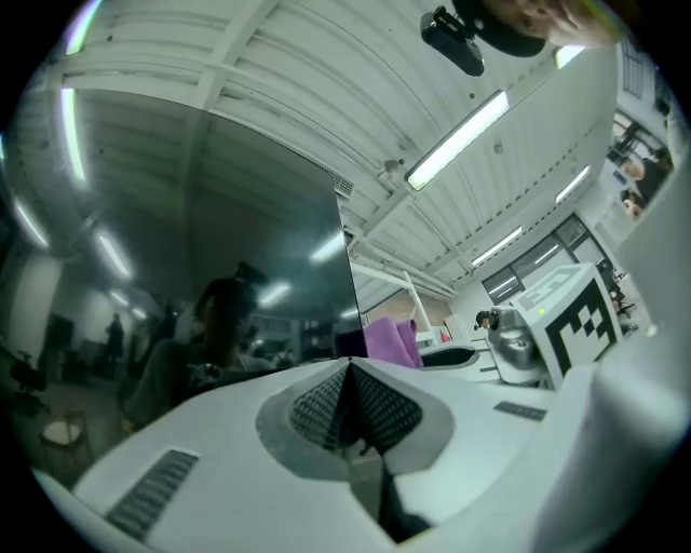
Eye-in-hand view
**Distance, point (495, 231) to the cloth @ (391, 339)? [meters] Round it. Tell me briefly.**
The distance is about 3.6 m.

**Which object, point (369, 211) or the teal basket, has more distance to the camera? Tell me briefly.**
I can't answer that: there isn't a teal basket in the photo.

